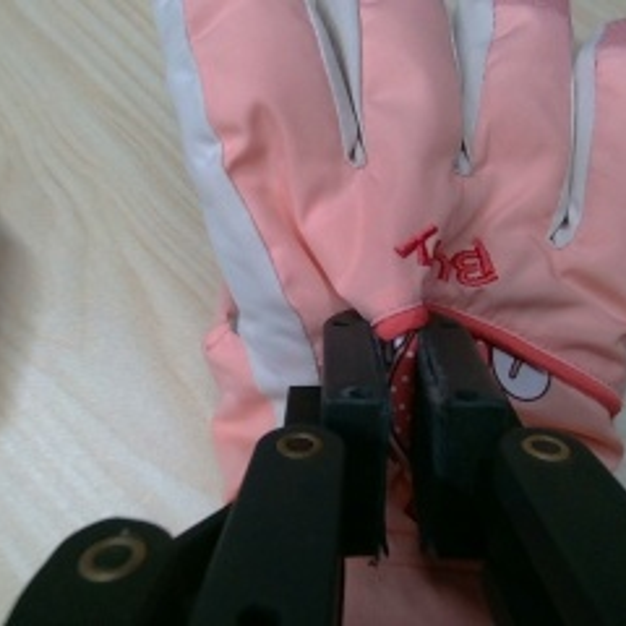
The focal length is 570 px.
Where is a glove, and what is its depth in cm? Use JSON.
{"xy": [316, 87], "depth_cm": 10.0}
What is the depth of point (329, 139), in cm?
10.2
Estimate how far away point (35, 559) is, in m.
0.141
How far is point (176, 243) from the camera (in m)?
0.162
